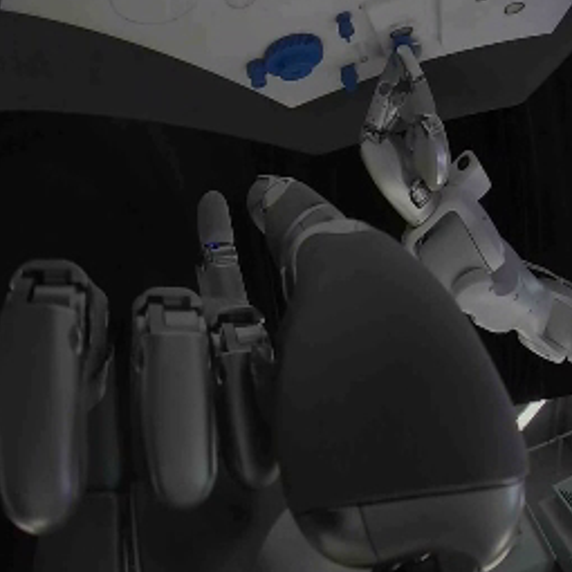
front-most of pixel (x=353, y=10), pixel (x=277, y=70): Pixel (x=353, y=10)
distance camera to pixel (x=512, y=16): 208 mm
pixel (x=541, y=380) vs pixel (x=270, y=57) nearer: Pixel (x=270, y=57)
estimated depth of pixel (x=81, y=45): 173 mm
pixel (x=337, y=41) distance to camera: 267 mm
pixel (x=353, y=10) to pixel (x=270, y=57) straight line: 86 mm
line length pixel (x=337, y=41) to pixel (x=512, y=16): 192 mm
